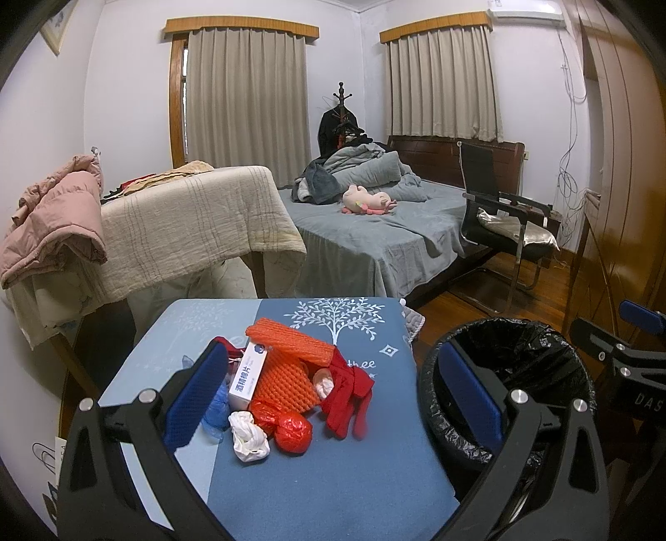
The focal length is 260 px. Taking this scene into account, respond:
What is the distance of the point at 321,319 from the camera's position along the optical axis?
532 mm

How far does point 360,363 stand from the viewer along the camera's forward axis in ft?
1.368

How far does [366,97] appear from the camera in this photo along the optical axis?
3062mm

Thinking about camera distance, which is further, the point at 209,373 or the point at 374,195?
the point at 374,195

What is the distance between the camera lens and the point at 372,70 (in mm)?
2796

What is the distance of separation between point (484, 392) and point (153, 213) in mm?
782

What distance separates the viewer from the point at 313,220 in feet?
4.522

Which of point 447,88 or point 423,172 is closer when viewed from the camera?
point 447,88

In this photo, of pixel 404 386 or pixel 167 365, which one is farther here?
pixel 167 365

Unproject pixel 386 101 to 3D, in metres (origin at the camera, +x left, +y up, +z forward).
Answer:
(-0.704, 2.340, 2.874)

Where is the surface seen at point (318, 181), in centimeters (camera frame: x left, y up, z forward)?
(11.6, 68.2, 181.2)

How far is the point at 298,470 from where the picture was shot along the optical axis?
24.8 centimetres

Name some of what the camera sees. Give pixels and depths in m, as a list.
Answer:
- red knitted glove (347, 395): 0.321 m
- crumpled white plastic bag (248, 438): 0.252 m
- black plastic bag (520, 374): 0.403 m
- knotted red plastic bag (291, 430): 0.271 m
- black office chair (499, 217): 1.360 m
- pink plush toy (369, 199): 1.388 m

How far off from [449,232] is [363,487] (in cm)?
134.1

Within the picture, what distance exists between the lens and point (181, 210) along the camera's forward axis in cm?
62.6

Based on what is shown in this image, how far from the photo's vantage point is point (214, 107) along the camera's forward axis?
2.016m

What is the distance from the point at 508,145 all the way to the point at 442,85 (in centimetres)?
101.9

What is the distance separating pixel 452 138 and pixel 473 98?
558mm
